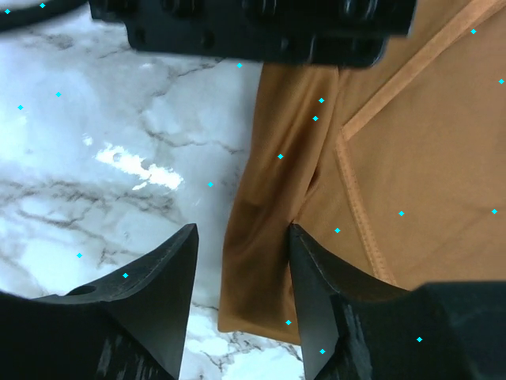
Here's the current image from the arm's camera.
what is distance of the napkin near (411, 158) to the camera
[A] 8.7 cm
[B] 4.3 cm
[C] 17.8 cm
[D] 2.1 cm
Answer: C
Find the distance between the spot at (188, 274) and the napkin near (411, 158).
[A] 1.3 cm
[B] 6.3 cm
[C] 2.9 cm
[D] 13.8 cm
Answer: D
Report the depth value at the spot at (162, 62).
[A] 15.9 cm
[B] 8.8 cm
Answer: A
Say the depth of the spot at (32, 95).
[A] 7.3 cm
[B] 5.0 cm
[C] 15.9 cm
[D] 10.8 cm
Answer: C
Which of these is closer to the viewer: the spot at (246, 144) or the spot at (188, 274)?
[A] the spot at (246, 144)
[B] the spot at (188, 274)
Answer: B
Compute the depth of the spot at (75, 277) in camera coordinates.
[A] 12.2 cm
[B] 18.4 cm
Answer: B
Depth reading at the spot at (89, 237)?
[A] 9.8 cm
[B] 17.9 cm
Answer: B
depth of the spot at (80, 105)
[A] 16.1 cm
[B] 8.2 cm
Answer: A
